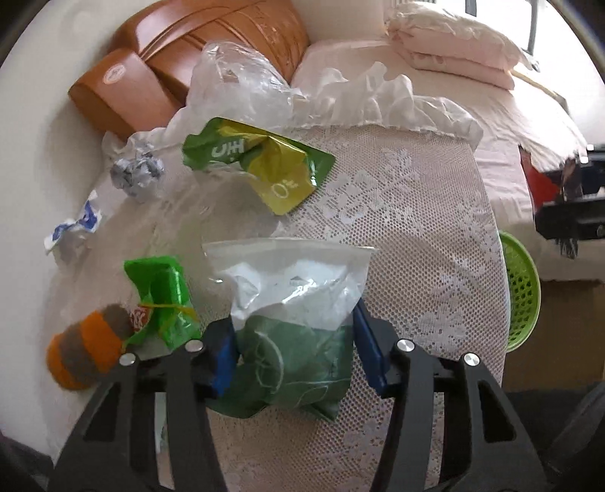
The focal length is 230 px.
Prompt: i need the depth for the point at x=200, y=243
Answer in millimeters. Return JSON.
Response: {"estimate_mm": 174}

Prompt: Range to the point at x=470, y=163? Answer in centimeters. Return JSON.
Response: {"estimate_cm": 14.9}

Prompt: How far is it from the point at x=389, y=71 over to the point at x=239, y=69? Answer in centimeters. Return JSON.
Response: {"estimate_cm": 100.9}

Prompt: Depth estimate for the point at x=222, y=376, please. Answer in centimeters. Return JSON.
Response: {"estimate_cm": 7.3}

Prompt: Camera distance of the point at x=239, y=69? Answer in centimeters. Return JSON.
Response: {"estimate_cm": 15.4}

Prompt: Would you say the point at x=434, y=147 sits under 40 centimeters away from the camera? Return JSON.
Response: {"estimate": true}

